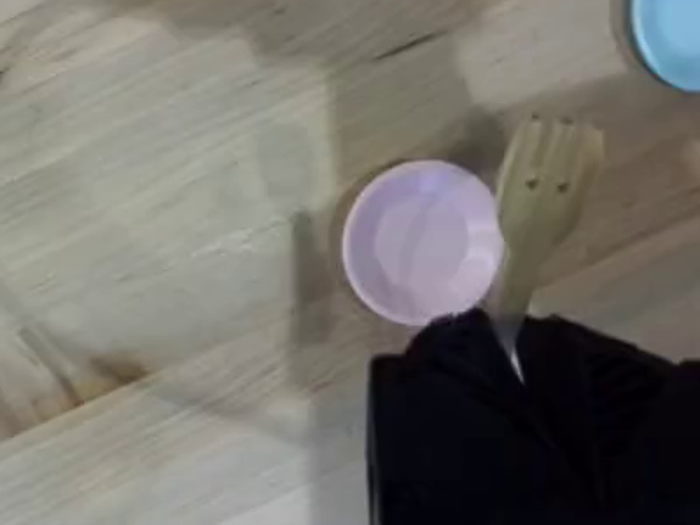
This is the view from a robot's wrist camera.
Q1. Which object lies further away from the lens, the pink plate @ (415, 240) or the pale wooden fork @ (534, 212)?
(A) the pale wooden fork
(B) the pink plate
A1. B

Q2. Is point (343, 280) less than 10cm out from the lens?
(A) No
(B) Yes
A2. A

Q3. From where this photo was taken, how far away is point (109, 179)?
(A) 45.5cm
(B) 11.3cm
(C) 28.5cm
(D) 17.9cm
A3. C

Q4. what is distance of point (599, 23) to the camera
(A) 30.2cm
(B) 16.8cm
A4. A

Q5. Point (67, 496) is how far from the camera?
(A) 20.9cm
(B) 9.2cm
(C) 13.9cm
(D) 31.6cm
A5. D

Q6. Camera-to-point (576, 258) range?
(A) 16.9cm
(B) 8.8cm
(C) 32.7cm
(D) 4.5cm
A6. C

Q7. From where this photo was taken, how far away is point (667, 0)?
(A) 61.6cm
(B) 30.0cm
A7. B

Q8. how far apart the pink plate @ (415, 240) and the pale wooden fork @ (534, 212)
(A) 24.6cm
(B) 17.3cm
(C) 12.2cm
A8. C

